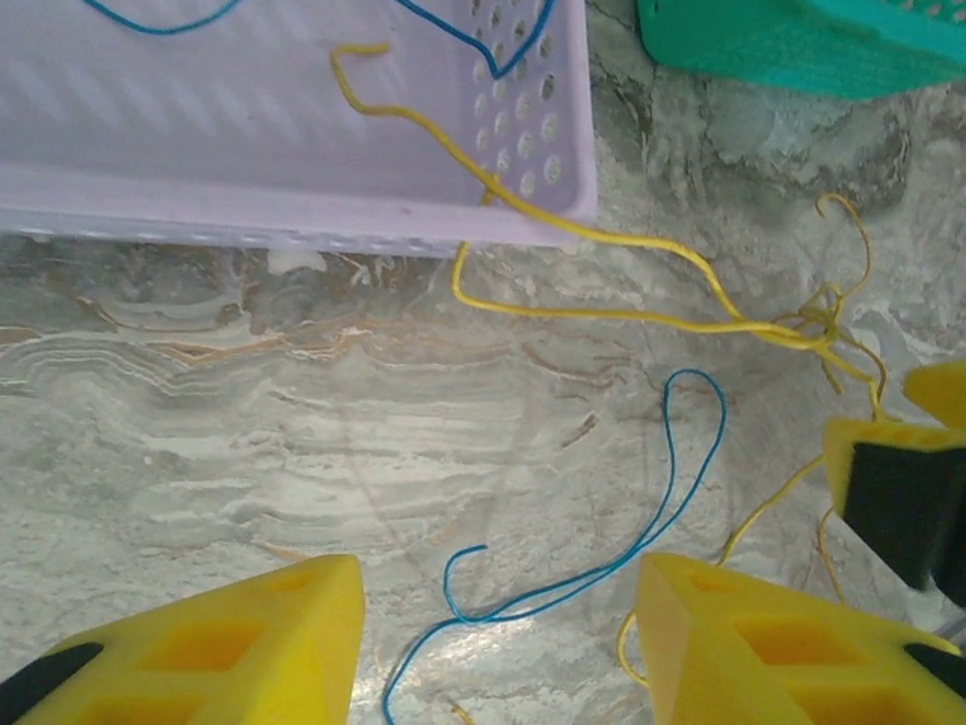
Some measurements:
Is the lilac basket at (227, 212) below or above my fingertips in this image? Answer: In the image, the lilac basket at (227, 212) is above the fingertips.
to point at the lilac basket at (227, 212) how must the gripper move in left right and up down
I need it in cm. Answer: 6.5 cm to the left and 4.4 cm up should do it.
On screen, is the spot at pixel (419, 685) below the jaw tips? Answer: Yes.
